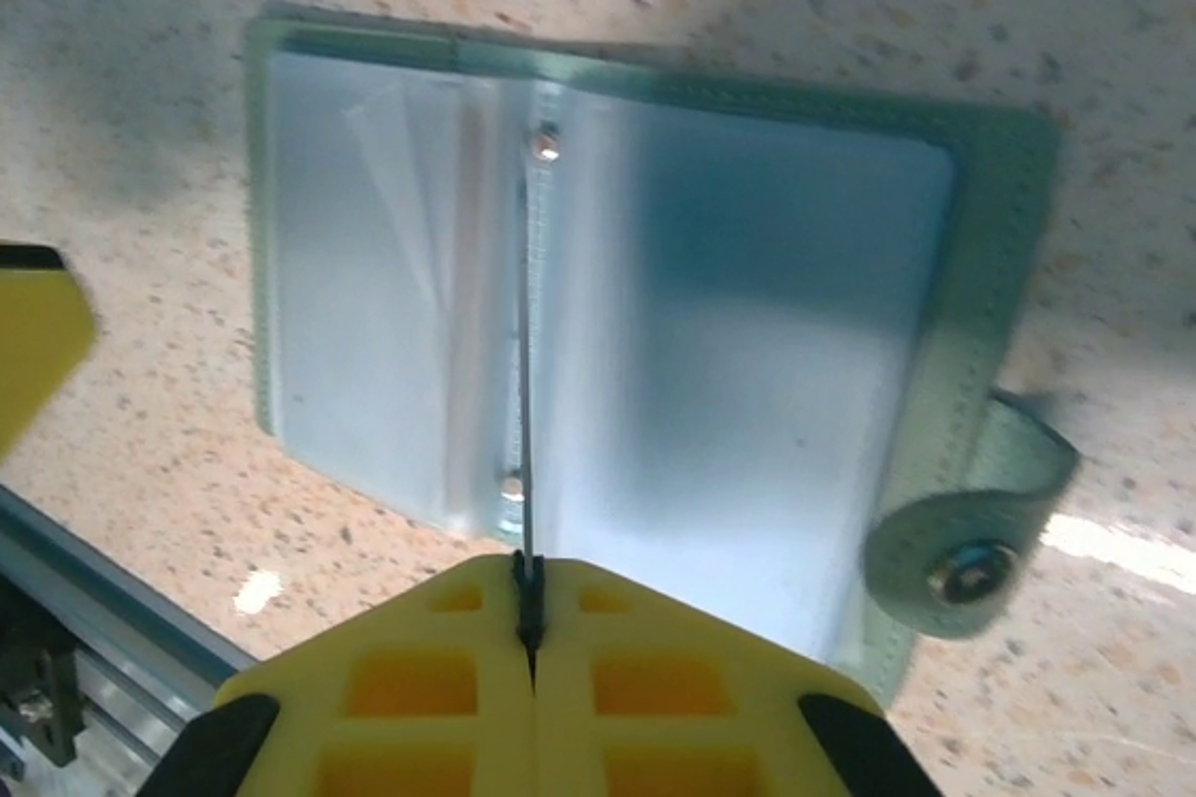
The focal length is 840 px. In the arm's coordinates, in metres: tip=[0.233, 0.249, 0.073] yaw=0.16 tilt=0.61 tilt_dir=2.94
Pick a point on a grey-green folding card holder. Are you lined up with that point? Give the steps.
Grey-green folding card holder: at (1005, 254)
Spot straight below the gripper: (717, 431)
Error right in the picture: about 0.038 m
Error up in the picture: about 0.032 m
Picture right, in the arm's axes = (cos(yaw), sin(yaw)) = (cos(0.16), sin(0.16)) = (0.987, 0.159)
Picture up, in the arm's axes = (-sin(yaw), cos(yaw)) = (-0.159, 0.987)
Move = error right * picture right + error up * picture up = 0.038 * (0.987, 0.159) + 0.032 * (-0.159, 0.987) = (0.032, 0.038) m
Target = tip + move = (0.233, 0.249) + (0.032, 0.038) = (0.265, 0.287) m
Length of the move = sqrt(0.032^2 + 0.038^2) = 0.050 m
Lined up (within 0.02 m)? 0.050 >= 0.02, so no
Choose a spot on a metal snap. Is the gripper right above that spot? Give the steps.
Metal snap: at (968, 548)
Spot straight below the gripper: (717, 431)
Error right in the picture: about 0.038 m
Error up in the picture: about -0.012 m
Picture right, in the arm's axes = (cos(yaw), sin(yaw)) = (cos(0.16), sin(0.16)) = (0.987, 0.159)
Picture up, in the arm's axes = (-sin(yaw), cos(yaw)) = (-0.159, 0.987)
Move = error right * picture right + error up * picture up = 0.038 * (0.987, 0.159) + (-0.012) * (-0.159, 0.987) = (0.039, -0.006) m
Target = tip + move = (0.233, 0.249) + (0.039, -0.006) = (0.272, 0.243) m
Length of the move = sqrt(0.039^2 + (-0.006)^2) = 0.039 m
Lined up (within 0.02 m)? 0.039 >= 0.02, so no
